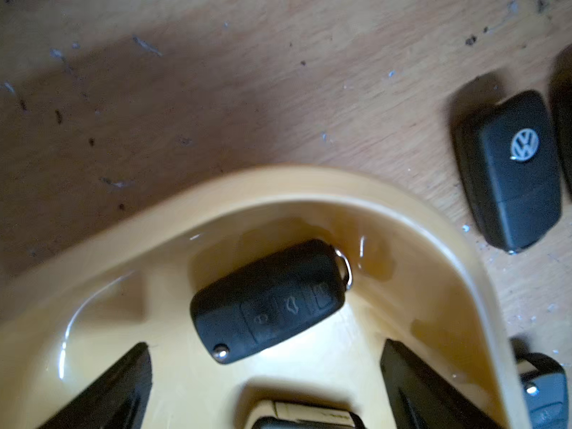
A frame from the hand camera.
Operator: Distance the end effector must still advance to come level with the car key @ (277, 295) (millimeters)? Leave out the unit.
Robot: 9
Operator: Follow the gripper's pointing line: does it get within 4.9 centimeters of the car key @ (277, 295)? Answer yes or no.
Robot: yes
